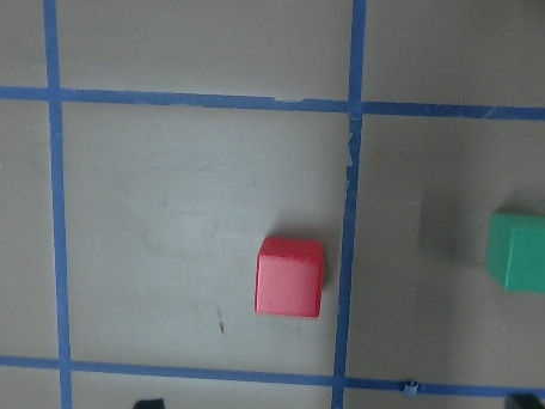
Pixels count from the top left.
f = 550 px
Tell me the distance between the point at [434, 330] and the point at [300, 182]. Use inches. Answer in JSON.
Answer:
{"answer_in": 6.7}
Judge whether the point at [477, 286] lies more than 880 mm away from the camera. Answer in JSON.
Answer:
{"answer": false}
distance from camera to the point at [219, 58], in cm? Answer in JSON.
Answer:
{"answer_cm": 42.8}
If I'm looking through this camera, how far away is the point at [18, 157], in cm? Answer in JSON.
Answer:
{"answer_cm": 45.7}
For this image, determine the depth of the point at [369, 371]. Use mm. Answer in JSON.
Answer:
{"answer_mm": 477}
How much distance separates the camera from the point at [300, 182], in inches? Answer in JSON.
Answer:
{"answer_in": 17.5}
